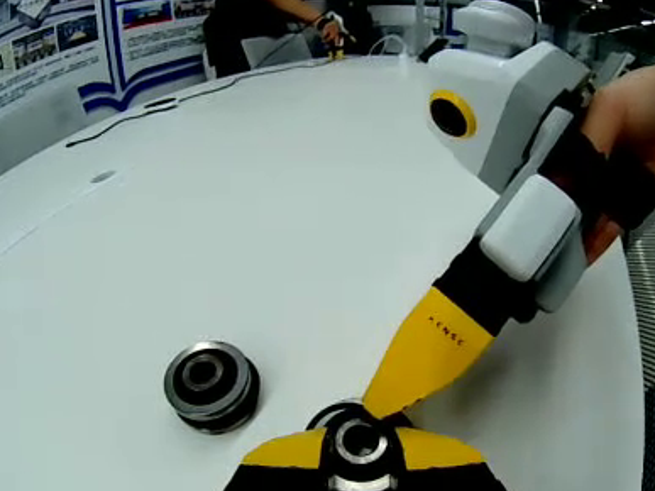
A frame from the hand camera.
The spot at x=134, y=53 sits 1813 mm from the camera.
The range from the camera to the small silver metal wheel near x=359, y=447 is 115 mm.
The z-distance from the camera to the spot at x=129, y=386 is 160 mm.
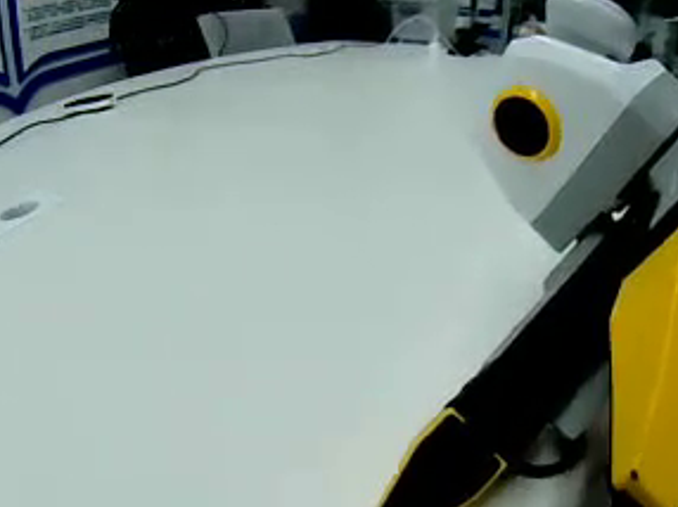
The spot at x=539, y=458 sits 164 mm from the camera.
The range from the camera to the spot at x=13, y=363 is 209 mm.
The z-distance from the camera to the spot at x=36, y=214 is 375 mm.
